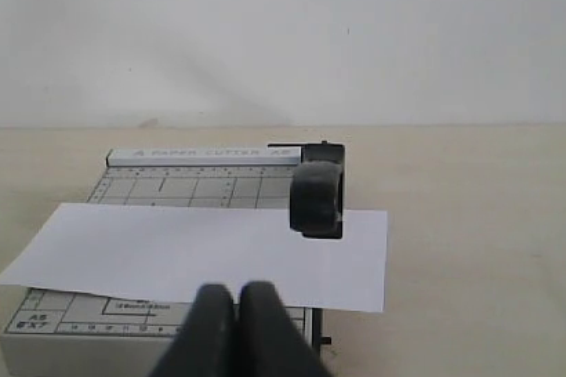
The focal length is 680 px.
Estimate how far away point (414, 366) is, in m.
0.40
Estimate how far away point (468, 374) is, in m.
0.39
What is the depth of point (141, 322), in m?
0.39
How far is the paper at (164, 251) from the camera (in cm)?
45.9
